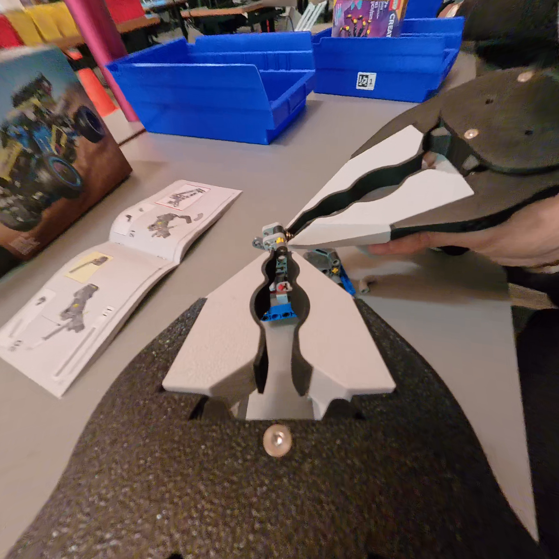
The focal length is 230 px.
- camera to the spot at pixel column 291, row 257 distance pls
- 128 millimetres
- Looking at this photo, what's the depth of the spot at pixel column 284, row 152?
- 366 millimetres
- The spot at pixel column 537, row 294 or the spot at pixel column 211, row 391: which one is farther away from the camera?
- the spot at pixel column 537, row 294
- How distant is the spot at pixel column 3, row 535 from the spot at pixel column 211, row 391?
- 181 millimetres
